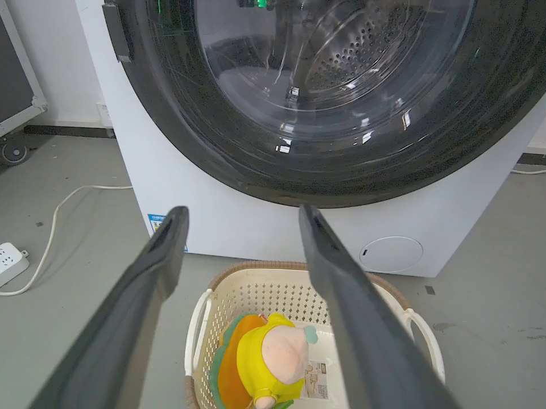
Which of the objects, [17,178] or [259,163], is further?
[17,178]

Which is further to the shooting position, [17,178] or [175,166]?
[17,178]

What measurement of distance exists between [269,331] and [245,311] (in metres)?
0.11

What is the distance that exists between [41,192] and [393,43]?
3.306 ft

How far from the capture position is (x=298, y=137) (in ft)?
1.34

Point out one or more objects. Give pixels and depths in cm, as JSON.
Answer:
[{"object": "white washing machine", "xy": [458, 205], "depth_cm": 46.5}]

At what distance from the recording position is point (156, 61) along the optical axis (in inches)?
12.63

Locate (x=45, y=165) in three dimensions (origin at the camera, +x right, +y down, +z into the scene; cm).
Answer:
(-82.5, -14.0, 91.6)

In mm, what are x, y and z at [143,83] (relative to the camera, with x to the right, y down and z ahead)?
(-166, -154, 332)

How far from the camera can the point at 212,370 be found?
1.291 feet

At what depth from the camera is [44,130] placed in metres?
1.06

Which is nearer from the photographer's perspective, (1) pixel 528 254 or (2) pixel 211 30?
(2) pixel 211 30

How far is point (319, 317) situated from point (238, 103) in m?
0.40

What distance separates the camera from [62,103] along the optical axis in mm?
979

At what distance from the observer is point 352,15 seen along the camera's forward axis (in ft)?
1.10

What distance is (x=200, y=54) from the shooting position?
1.135 feet

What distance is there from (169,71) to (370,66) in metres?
0.26

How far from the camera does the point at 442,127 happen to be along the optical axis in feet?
1.11
